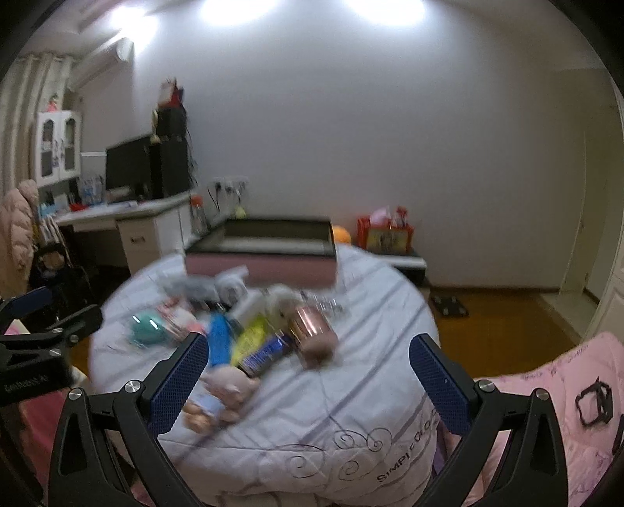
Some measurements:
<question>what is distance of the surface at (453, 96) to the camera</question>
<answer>Relative to the camera, the surface at (453, 96) sits at a depth of 44.5 in.</answer>
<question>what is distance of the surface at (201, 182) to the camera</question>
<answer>Relative to the camera, the surface at (201, 182) sits at a depth of 58.6 in.</answer>
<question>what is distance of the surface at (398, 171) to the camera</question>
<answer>Relative to the camera, the surface at (398, 171) sits at a depth of 55.7 in.</answer>
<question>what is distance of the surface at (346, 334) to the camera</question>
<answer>Relative to the camera, the surface at (346, 334) sits at a depth of 11.9 in.</answer>
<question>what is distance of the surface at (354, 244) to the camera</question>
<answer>Relative to the camera, the surface at (354, 244) sits at a depth of 59.9 in.</answer>
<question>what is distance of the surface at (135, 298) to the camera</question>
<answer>Relative to the camera, the surface at (135, 298) sits at a depth of 13.6 in.</answer>
